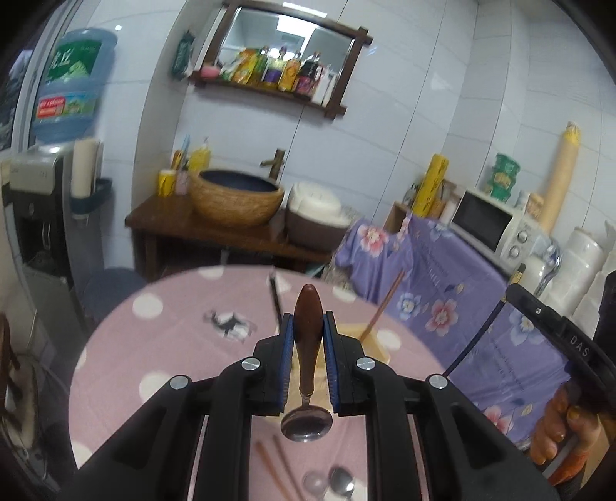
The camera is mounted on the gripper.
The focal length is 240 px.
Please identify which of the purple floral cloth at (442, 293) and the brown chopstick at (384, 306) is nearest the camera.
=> brown chopstick
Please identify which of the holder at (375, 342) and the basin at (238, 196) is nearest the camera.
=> holder
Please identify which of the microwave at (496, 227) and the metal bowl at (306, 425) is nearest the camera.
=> metal bowl
